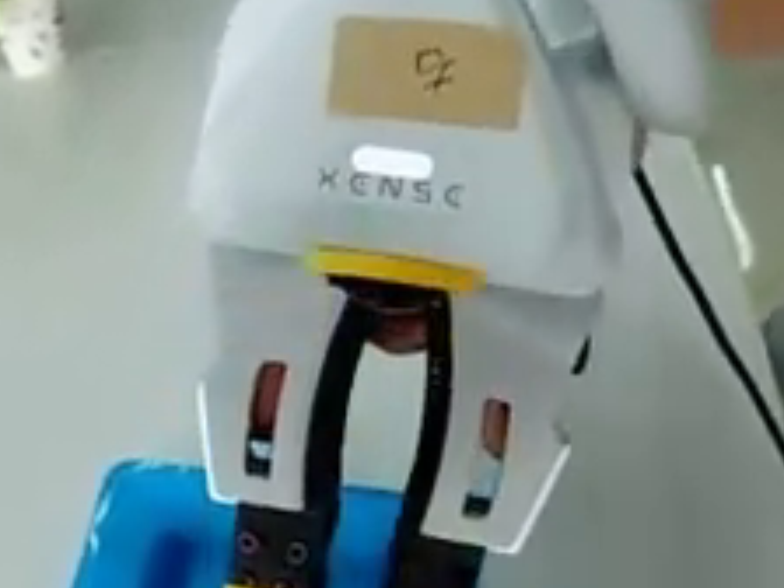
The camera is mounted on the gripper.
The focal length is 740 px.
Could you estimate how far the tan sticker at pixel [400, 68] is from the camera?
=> Maybe 91 millimeters.
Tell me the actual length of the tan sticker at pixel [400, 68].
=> 25 millimeters or so.
